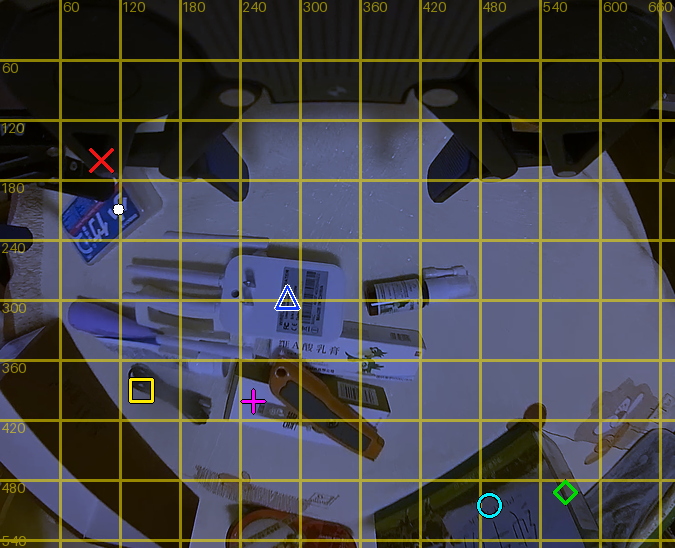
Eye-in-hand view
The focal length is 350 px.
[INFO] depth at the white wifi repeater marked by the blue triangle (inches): 9.4
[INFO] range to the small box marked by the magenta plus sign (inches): 11.1
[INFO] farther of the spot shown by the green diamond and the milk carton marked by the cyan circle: milk carton marked by the cyan circle
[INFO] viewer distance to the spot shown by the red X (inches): 3.0
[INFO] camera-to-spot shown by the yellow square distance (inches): 11.9
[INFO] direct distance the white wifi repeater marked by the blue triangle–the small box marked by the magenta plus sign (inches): 4.4
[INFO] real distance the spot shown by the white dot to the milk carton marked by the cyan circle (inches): 18.9
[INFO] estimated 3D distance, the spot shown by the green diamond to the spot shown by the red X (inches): 17.8
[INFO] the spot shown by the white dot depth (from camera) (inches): 8.5
